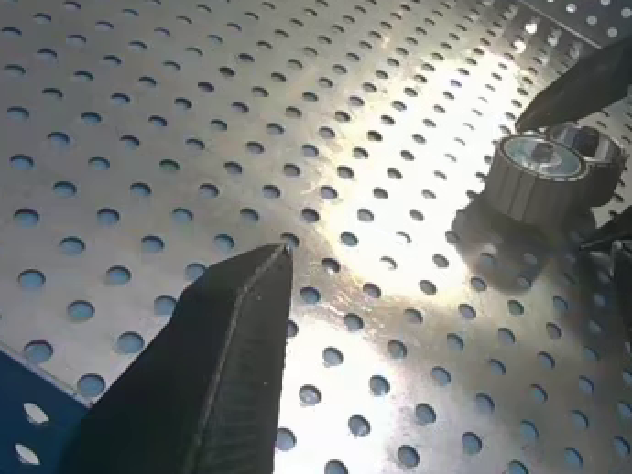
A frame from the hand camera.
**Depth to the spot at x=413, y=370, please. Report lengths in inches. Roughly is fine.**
8

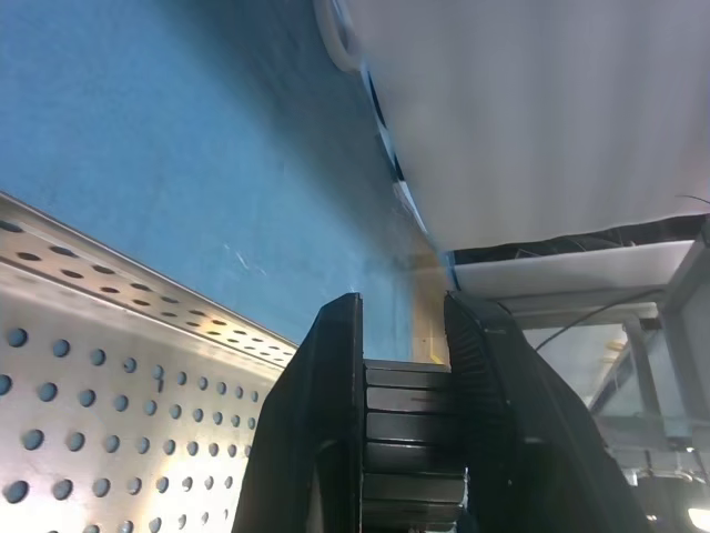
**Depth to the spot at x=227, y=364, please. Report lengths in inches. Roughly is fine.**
9

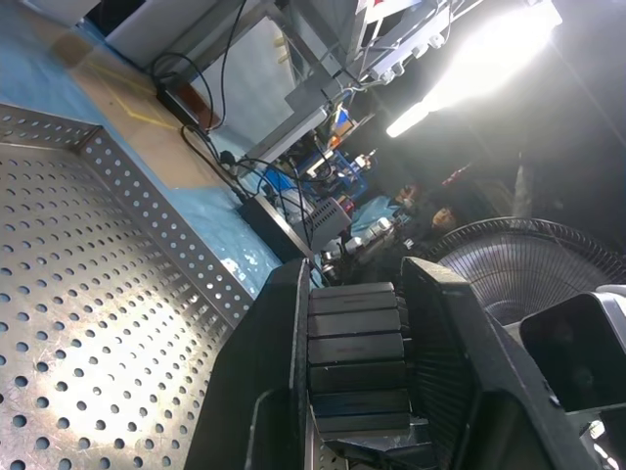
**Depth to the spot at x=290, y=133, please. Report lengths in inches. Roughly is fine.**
37

